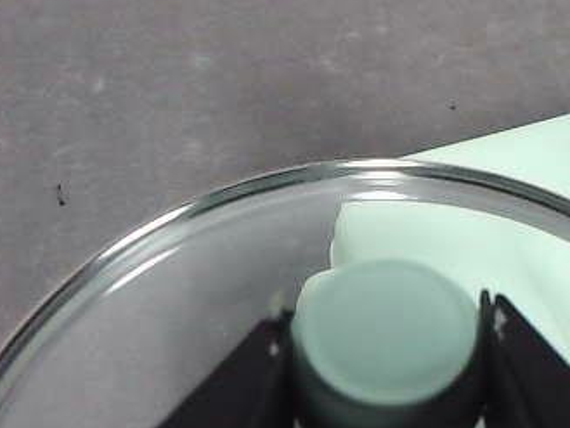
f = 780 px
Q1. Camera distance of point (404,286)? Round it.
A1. 12 centimeters

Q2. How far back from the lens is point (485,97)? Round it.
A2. 47 centimeters

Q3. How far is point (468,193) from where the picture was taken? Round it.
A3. 19 centimeters

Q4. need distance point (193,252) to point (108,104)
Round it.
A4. 34 centimeters

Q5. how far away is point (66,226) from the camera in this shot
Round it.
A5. 45 centimeters

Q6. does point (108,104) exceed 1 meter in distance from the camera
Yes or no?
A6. no

